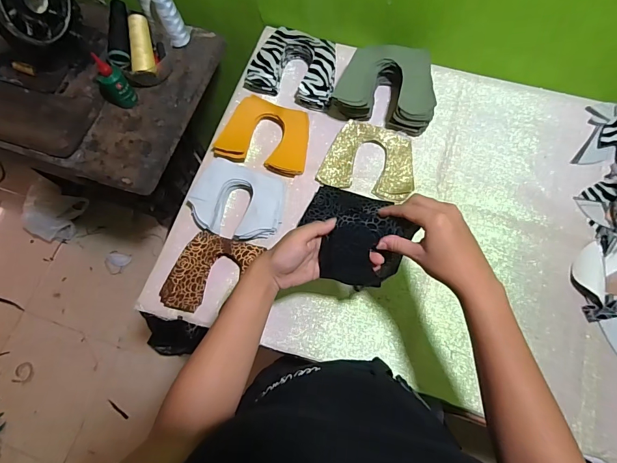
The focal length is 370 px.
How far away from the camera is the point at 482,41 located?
2.075 ft

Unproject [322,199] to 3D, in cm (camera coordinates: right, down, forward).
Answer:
(2.4, -5.5, 61.9)

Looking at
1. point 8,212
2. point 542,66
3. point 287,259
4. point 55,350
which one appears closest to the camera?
point 287,259

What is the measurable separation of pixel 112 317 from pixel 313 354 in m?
1.098

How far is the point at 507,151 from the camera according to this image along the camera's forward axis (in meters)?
0.669

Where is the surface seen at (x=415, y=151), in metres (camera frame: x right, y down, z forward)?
(0.195, -0.145, 0.665)

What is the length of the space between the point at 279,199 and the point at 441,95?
1.228 feet

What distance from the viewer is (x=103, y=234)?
4.841 ft

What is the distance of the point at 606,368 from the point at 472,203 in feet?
1.024

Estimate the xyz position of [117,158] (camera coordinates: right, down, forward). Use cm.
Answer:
(-36.5, -13.9, 69.8)

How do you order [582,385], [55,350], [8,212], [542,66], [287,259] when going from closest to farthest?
[287,259]
[582,385]
[542,66]
[55,350]
[8,212]

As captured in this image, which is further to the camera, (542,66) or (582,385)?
(542,66)

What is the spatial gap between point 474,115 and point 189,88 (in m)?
0.566

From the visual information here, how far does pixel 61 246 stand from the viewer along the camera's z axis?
4.750ft

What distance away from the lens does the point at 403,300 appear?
0.585 m

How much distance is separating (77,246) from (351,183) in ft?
4.187

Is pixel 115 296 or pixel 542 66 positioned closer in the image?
pixel 542 66

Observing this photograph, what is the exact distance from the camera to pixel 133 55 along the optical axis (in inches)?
27.62

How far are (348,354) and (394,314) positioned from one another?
9.7 cm

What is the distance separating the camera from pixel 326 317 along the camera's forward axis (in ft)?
1.930

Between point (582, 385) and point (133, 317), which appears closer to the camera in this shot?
point (582, 385)

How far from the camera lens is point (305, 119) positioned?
2.209 ft

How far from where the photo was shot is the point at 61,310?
1.377 metres
